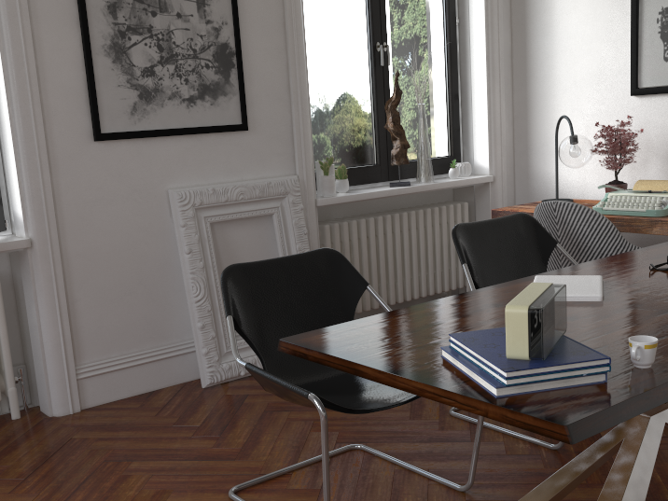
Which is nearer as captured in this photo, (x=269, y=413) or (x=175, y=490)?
(x=175, y=490)

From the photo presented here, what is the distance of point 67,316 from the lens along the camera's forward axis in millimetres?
4072

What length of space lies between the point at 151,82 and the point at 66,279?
1088 millimetres

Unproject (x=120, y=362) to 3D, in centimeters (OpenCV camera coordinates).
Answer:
(-111, 58, 427)

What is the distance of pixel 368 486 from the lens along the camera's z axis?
10.1 ft

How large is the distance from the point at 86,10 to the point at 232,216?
4.21ft

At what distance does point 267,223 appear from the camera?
15.7ft

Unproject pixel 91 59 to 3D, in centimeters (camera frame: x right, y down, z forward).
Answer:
(-118, -93, 405)

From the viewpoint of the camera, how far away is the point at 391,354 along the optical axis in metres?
2.16

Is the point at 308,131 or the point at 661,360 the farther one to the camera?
the point at 308,131

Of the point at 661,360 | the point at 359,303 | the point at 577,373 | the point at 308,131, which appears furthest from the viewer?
the point at 359,303

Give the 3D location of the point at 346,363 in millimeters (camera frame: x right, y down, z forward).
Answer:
(33, 292, 2132)

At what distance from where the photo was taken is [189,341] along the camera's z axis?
4.52 meters

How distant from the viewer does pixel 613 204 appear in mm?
4627

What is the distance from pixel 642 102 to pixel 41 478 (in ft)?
13.3

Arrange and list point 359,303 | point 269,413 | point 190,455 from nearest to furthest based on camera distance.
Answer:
point 190,455 < point 269,413 < point 359,303

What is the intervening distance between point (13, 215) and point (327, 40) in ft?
7.46

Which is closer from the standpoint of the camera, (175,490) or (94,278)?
(175,490)

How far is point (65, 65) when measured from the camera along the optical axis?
400 cm

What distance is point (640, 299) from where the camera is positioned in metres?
2.57

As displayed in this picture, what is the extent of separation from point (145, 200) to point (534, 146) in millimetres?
2897

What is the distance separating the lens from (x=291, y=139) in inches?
190

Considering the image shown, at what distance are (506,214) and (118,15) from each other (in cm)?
253
